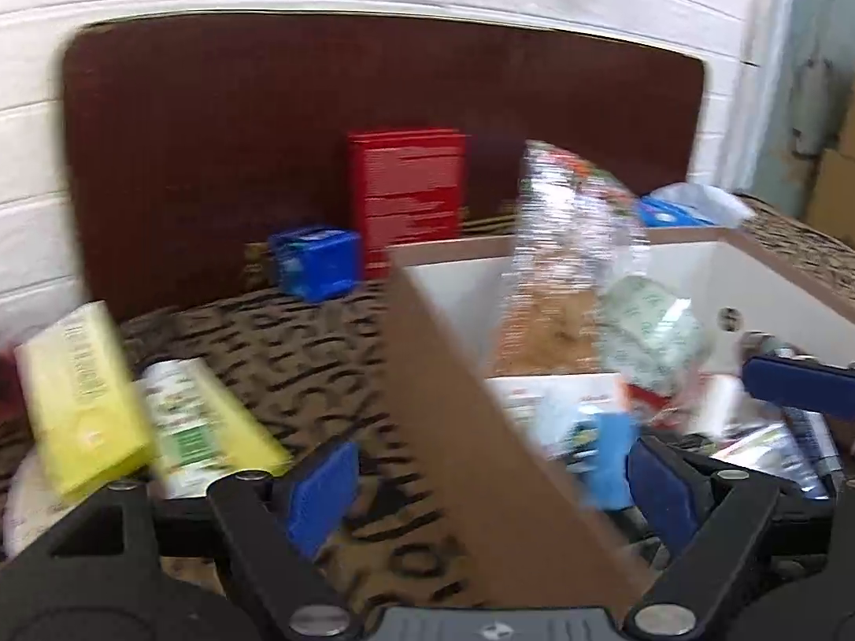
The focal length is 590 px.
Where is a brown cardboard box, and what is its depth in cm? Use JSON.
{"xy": [471, 399], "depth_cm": 25.4}
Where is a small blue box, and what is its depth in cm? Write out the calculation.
Pixel: (313, 261)
Edge pixels: (314, 227), (314, 302)
Span in the image = 302 - 227 = 75 px
Real span ≈ 6.3 cm
Distance from the camera = focal length × real span / span in the image = 590 × 6.3 / 75 = 49.6 cm
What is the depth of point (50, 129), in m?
0.34
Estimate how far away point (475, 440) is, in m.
0.26
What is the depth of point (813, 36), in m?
1.06
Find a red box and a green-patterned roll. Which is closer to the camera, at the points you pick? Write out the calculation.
Red box: at (408, 194), depth ≈ 51.6 cm
Green-patterned roll: at (652, 328), depth ≈ 38.2 cm
Compare the depths: 38.2 < 51.6
Closer: green-patterned roll
